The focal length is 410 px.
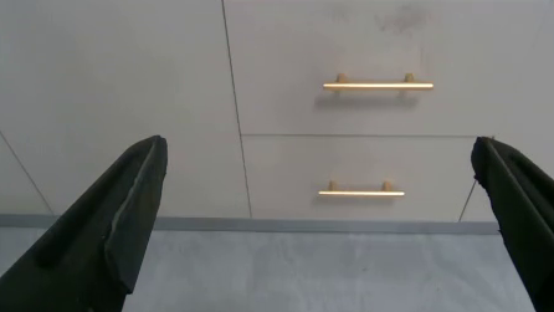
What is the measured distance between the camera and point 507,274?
746 millimetres

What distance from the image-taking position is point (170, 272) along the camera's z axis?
2.594 feet

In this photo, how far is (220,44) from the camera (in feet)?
1.781

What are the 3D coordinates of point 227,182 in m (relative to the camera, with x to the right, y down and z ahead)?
(-0.089, 0.047, 0.744)

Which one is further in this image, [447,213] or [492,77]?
[447,213]

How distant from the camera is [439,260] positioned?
0.771m

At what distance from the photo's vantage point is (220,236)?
2.744ft

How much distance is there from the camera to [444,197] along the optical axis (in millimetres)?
759

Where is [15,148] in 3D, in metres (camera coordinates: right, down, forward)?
(-0.456, -0.013, 0.724)

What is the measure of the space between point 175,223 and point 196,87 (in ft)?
1.159

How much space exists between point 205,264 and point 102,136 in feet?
1.008

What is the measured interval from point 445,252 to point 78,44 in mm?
721

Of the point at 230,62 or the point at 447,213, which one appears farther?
the point at 447,213

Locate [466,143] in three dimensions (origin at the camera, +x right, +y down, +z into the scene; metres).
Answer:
(0.312, -0.021, 0.660)

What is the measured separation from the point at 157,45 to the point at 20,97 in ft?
0.849

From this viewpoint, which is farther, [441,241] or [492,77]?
[441,241]

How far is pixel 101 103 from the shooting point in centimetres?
63.4

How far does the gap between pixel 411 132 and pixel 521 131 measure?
17.5 cm

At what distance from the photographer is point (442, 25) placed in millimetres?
515

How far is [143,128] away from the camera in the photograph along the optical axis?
663 millimetres

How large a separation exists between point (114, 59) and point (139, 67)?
0.034 m
